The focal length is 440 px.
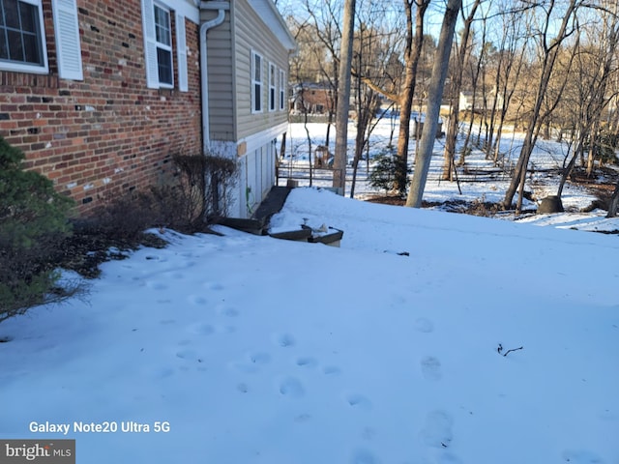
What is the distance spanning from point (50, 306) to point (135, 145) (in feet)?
11.1

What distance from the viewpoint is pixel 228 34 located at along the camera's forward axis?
7992 millimetres

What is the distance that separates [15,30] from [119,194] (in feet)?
6.45

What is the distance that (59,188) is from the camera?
13.9 ft

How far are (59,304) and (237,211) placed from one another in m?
6.67

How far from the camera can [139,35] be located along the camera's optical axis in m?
5.79

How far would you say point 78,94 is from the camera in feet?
14.6

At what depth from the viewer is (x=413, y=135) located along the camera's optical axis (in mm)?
44781

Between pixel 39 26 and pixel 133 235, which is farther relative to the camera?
pixel 133 235

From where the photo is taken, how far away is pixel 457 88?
22797mm

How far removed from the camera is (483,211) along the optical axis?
16453mm

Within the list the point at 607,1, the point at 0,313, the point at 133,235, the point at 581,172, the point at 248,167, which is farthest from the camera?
the point at 581,172

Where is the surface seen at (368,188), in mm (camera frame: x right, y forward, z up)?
(2881, 21344, 2084)

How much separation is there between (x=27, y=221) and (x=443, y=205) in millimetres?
16941

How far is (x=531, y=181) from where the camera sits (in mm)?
23484

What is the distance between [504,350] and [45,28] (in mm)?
4671

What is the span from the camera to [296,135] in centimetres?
3944

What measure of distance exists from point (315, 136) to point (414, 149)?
8689 millimetres

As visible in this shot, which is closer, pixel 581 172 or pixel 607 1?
pixel 607 1

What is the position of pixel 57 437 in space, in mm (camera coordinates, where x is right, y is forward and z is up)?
(-1055, 1845, -860)

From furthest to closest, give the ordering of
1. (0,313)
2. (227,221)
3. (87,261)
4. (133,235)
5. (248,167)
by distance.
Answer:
(248,167), (227,221), (133,235), (87,261), (0,313)

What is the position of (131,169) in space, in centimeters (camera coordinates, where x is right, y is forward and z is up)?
(-230, 568, 80)

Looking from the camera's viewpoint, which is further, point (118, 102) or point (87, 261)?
point (118, 102)
